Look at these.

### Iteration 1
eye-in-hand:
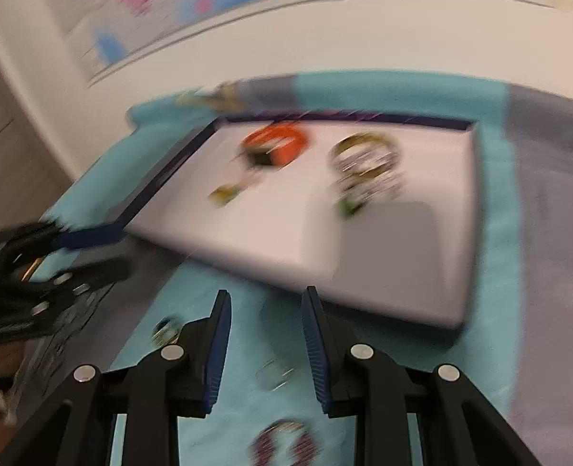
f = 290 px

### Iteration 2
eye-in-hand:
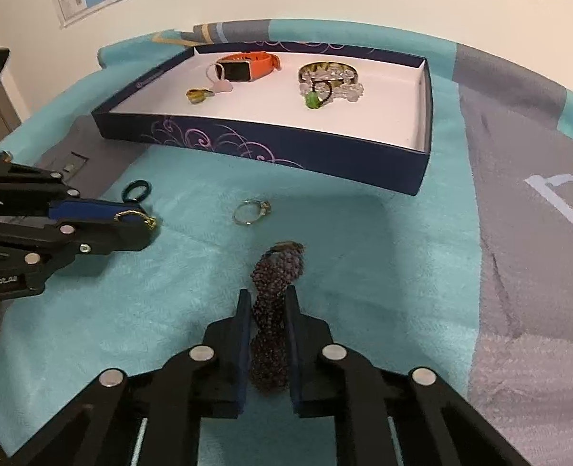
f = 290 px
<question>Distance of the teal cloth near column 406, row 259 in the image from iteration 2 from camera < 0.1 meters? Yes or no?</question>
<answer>no</answer>
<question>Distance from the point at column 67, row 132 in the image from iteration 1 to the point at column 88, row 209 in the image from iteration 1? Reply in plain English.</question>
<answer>The segment joining the point at column 88, row 209 in the image from iteration 1 and the point at column 67, row 132 in the image from iteration 1 has a length of 0.917 meters.</answer>
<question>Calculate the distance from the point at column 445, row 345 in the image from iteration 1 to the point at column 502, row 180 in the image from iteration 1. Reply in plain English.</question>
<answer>The distance separating the point at column 445, row 345 in the image from iteration 1 and the point at column 502, row 180 in the image from iteration 1 is roughly 0.148 meters.</answer>
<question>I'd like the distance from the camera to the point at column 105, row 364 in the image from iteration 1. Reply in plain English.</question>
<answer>The distance from the camera to the point at column 105, row 364 in the image from iteration 1 is 0.184 meters.</answer>
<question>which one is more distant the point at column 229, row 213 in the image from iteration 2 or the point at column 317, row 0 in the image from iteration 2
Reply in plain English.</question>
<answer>From the camera's viewpoint, the farther of the point at column 229, row 213 in the image from iteration 2 and the point at column 317, row 0 in the image from iteration 2 is the point at column 317, row 0 in the image from iteration 2.</answer>
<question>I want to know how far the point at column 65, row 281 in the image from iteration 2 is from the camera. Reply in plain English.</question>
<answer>The point at column 65, row 281 in the image from iteration 2 lies at roughly 0.143 meters from the camera.</answer>
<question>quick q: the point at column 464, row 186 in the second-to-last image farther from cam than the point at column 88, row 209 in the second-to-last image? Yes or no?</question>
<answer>no</answer>
